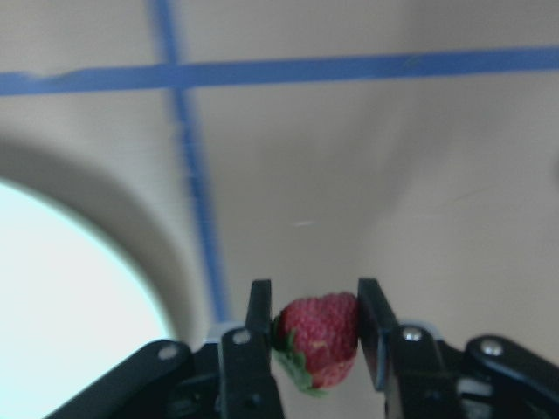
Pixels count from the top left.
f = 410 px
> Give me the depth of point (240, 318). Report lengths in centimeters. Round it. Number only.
21
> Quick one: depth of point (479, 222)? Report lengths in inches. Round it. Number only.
8
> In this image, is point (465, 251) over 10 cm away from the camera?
yes
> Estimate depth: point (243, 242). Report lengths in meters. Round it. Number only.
0.20
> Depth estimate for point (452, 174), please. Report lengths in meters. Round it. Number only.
0.18
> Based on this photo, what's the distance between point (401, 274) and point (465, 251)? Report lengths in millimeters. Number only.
32
